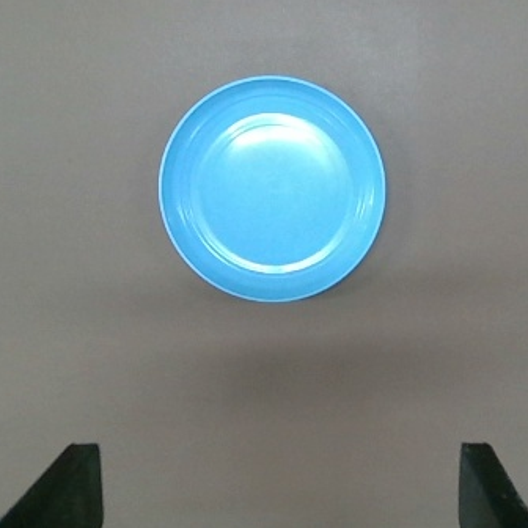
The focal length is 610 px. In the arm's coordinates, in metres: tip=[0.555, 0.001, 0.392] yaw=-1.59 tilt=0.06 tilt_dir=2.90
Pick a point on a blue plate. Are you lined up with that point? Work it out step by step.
Blue plate: at (272, 176)
Spot straight below the gripper: (315, 231)
Offset right in the image: about -0.038 m
Offset up in the image: about 0.050 m
Image right, in the arm's axes = (cos(yaw), sin(yaw)) = (cos(-1.59), sin(-1.59)) = (-0.019, -1.000)
Image up, in the arm's axes = (-sin(yaw), cos(yaw)) = (1.000, -0.019)
Move = offset right * image right + offset up * image up = -0.038 * (-0.019, -1.000) + 0.050 * (1.000, -0.019) = (0.051, 0.037) m
New position = tip + move = (0.555, 0.001) + (0.051, 0.037) = (0.606, 0.038) m
Distance to move = sqrt(0.051^2 + 0.037^2) = 0.063 m
Lined up (within 0.02 m)? 0.063 >= 0.02, so no
